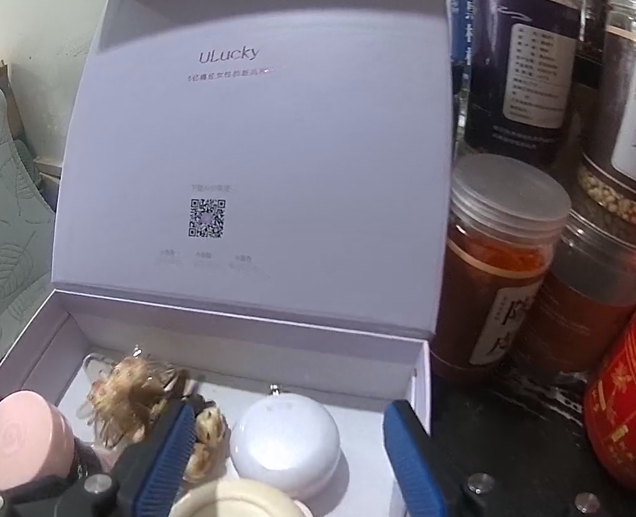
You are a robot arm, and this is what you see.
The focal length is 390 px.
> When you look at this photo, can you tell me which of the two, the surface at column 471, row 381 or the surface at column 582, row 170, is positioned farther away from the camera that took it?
The surface at column 471, row 381.
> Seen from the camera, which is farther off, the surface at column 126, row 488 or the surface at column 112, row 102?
The surface at column 112, row 102.
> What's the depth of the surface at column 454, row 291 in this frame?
17.4 cm.
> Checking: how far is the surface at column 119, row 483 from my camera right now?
6.8 cm.
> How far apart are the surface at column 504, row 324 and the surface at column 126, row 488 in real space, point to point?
17.6 cm.
